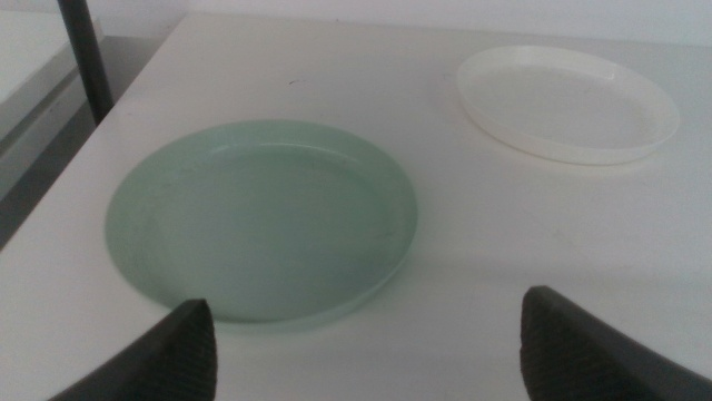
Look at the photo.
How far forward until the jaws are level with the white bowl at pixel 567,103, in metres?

0.365 m forward.

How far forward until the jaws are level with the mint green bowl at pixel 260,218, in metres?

0.197 m forward.

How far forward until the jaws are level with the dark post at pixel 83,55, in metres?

0.300 m forward.

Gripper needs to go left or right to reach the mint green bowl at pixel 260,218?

Left for the mint green bowl at pixel 260,218.

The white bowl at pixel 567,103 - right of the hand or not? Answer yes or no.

yes

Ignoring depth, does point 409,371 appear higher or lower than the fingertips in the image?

In the image, point 409,371 appears lower than the fingertips.

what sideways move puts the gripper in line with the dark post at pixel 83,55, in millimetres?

Estimate: 209 mm to the left.

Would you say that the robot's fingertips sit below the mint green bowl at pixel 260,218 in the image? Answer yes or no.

Yes.

